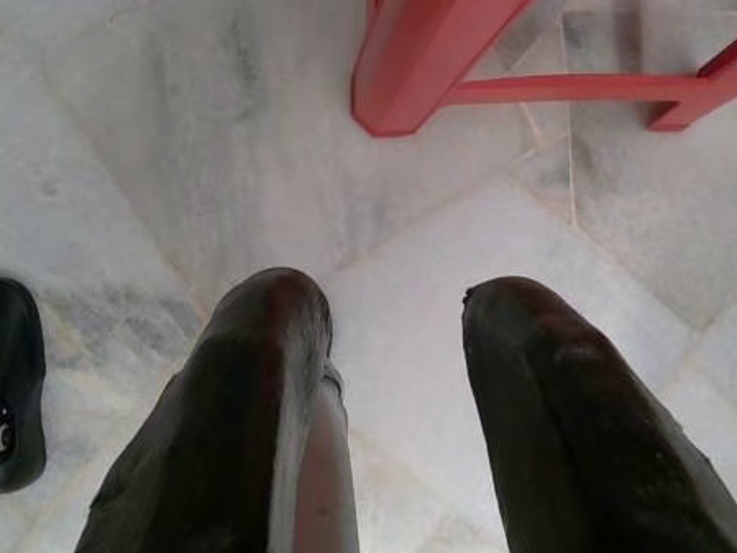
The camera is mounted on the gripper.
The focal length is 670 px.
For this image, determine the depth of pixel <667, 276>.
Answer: 66.8 centimetres.
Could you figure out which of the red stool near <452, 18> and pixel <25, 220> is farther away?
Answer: Pixel <25, 220>, I'd say.
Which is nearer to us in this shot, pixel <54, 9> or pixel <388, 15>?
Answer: Closer: pixel <388, 15>
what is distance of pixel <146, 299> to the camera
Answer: Around 63.3 centimetres.
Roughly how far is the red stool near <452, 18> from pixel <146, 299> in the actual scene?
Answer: Estimated: 41.3 centimetres.
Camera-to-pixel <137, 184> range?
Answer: About 62.7 centimetres.
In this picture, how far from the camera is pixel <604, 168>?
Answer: Around 65.5 centimetres.
